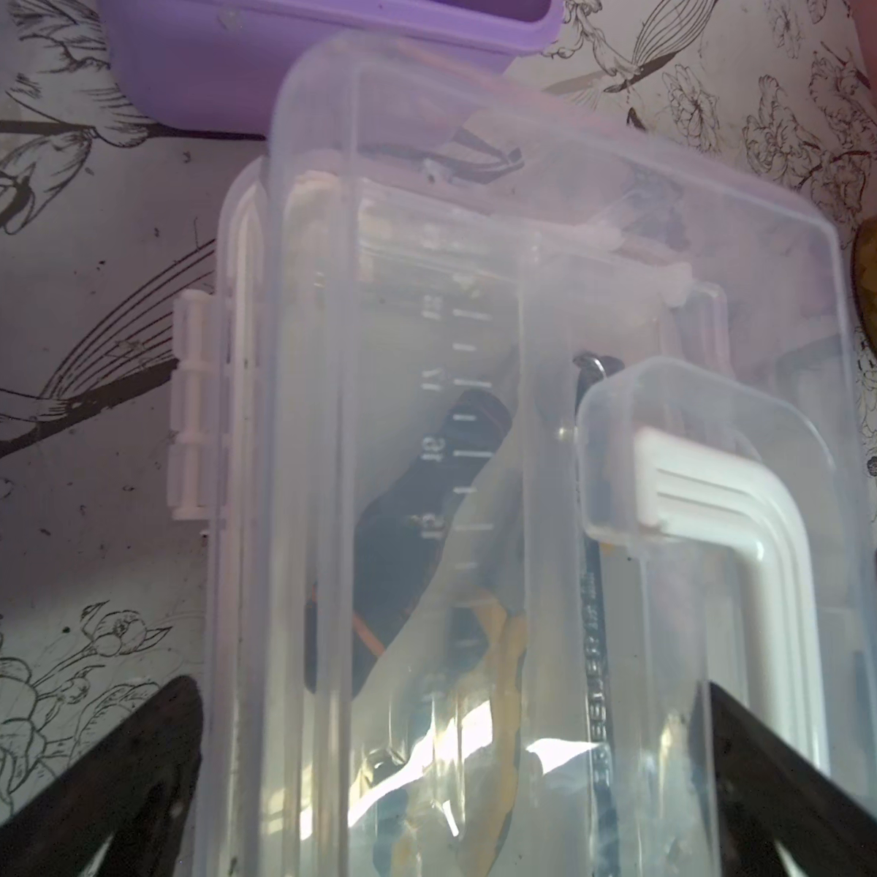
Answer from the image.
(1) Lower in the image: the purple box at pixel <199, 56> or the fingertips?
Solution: the fingertips
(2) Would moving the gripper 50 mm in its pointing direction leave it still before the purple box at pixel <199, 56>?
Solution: yes
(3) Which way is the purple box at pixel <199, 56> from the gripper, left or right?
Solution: left
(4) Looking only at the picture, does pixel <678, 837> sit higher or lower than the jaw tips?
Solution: lower
